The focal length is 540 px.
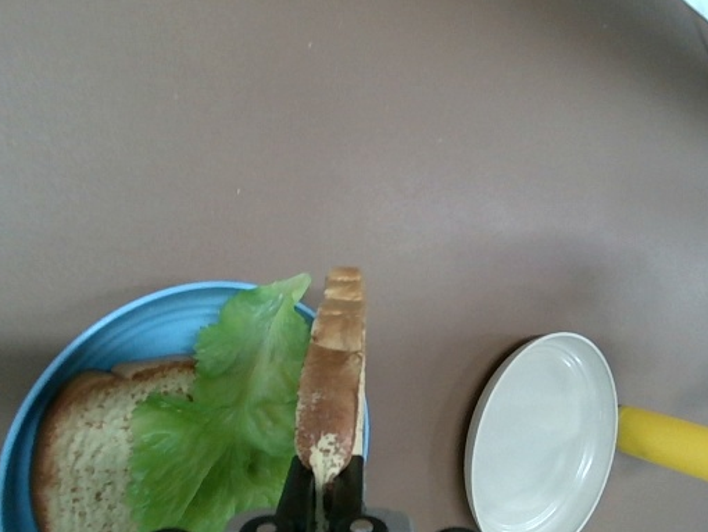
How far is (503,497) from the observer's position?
1.478 feet

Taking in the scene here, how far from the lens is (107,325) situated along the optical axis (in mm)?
258

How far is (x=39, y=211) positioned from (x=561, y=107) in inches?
16.46

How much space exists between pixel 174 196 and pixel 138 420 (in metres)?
0.119

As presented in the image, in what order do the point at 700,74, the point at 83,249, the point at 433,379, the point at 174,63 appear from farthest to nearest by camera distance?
the point at 700,74 → the point at 433,379 → the point at 174,63 → the point at 83,249

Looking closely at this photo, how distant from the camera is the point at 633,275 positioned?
559mm

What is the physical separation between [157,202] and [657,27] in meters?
0.548

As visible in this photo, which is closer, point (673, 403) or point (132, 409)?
point (132, 409)

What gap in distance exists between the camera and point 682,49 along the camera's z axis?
59.4cm

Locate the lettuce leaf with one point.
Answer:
(226, 417)

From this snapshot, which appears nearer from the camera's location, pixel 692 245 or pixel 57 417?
pixel 57 417

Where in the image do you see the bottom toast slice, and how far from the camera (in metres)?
(85, 459), 0.255 metres

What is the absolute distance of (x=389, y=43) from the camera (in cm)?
37.3

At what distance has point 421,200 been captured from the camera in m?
0.394

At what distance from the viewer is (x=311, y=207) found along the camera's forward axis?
0.344 metres

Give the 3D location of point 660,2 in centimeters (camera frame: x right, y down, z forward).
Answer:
(32.0, -27.6, 56.3)

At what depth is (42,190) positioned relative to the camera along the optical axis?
0.261m

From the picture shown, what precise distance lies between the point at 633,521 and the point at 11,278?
642 mm

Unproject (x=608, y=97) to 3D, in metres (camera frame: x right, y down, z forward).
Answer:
(0.247, -0.162, 0.520)
